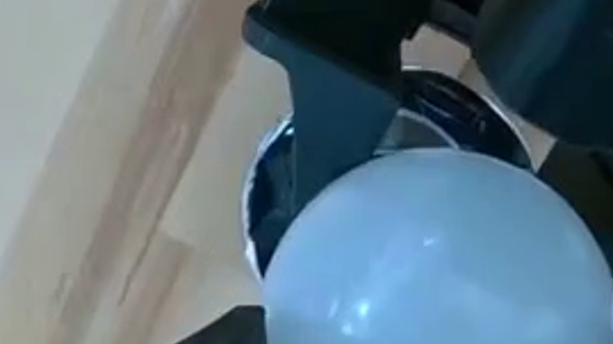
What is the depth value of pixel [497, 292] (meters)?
About 0.102m from the camera.

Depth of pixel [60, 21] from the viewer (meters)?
0.247m, roughly.

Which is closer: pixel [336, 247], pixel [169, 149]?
Pretty sure it's pixel [336, 247].

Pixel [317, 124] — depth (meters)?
0.133m.

